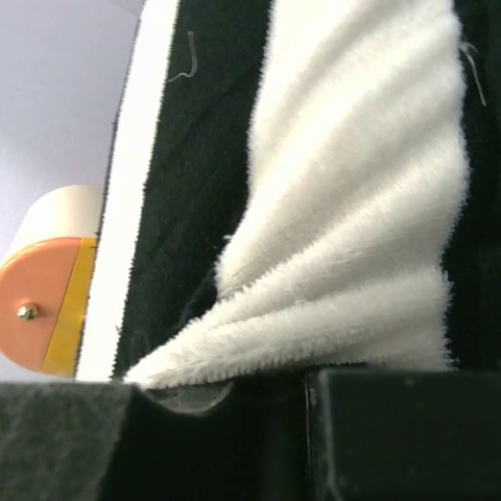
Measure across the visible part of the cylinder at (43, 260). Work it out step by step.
True size ≈ 24.2 cm
Opposite edges: (25, 367), (55, 190)
Apparent size = √((55 − 25)² + (367 − 190)²) = 180 px
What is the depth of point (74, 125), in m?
0.725
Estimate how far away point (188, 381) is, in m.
0.079
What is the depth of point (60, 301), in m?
0.553
